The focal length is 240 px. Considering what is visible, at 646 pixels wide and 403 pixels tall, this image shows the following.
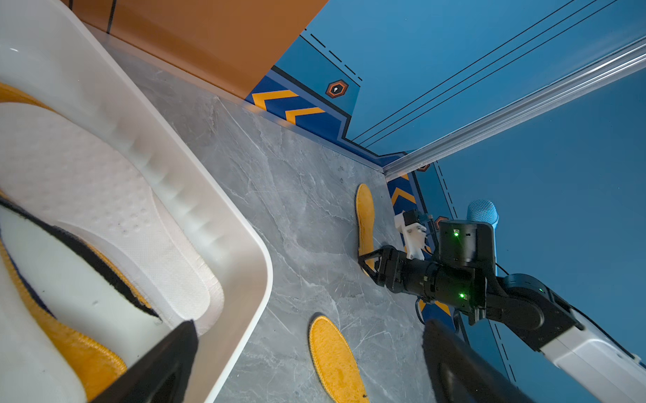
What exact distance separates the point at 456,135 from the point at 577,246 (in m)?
0.372

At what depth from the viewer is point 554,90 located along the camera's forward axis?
59.8 centimetres

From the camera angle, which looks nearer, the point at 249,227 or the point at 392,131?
the point at 249,227

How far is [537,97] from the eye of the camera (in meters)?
0.614

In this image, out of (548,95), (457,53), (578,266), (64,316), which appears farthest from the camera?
(548,95)

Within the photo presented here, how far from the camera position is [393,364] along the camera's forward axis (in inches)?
20.04

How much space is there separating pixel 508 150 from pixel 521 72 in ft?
0.663

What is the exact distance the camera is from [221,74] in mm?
388

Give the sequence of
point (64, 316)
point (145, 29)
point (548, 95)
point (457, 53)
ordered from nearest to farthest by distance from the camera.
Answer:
point (64, 316) < point (145, 29) < point (457, 53) < point (548, 95)

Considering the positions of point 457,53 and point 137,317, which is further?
point 457,53

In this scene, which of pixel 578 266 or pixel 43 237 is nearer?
pixel 43 237

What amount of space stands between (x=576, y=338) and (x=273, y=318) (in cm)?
36.1

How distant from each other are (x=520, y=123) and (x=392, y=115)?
0.367 m

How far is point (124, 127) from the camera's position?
238 millimetres

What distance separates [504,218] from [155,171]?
79.2 cm

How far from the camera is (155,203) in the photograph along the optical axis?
229mm

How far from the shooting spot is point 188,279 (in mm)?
231

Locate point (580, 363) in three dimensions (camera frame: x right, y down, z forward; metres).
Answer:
(0.293, 0.173, 0.284)

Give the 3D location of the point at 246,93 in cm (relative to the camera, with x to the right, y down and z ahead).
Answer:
(-14.6, -19.1, 43.7)

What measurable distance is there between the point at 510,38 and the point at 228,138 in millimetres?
537

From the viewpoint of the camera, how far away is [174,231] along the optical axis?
9.21 inches

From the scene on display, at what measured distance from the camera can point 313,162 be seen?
0.524 meters

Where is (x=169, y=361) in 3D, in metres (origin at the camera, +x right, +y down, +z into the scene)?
(-0.049, 0.048, 0.073)
